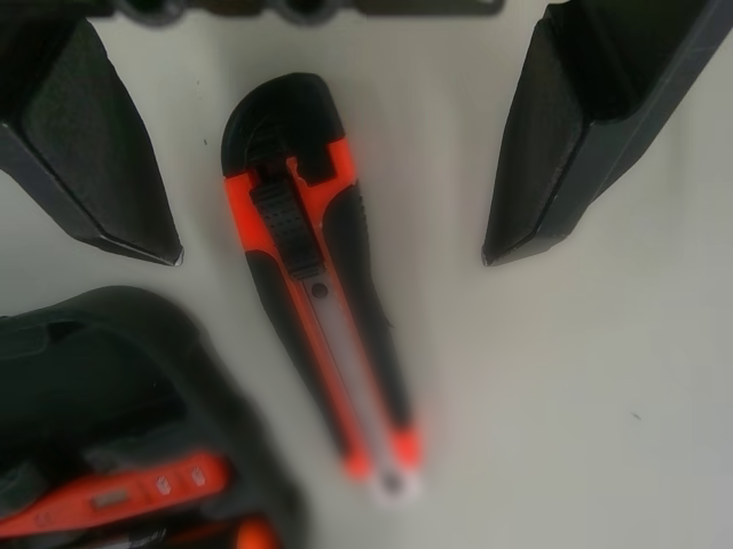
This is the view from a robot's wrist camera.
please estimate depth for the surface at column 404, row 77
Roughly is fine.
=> 0.13 m.
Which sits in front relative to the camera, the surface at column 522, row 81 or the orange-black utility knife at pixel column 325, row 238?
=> The surface at column 522, row 81 sits closer.
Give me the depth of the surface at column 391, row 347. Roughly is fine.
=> About 0.15 m.
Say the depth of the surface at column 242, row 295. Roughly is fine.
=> Close to 0.15 m.
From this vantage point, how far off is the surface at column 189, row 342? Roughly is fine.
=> It's roughly 0.15 m from the lens.
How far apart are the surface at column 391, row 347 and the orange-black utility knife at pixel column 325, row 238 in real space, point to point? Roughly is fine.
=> My estimate is 0.05 m.
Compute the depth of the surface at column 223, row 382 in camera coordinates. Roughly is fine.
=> The camera is 0.16 m from the surface at column 223, row 382.
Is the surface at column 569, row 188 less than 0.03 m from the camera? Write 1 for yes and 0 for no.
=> 0
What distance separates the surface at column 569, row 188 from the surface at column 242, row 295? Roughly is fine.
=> 0.11 m or so.
